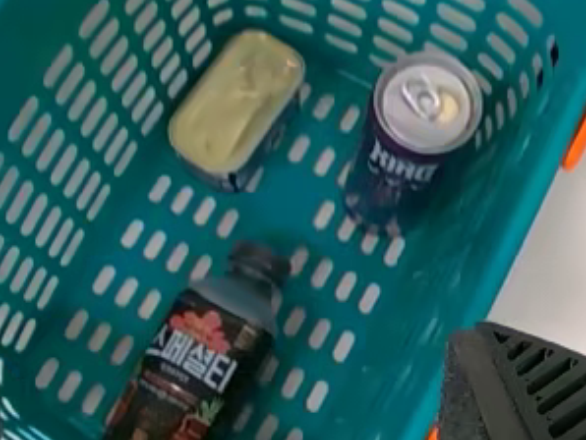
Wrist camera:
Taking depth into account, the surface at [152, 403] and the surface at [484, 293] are 21.0 centimeters apart.
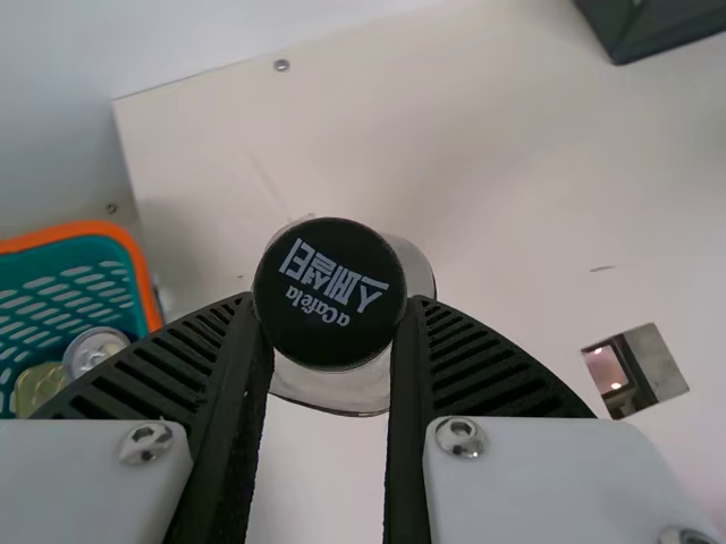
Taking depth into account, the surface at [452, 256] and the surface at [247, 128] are 22.7 centimeters apart.
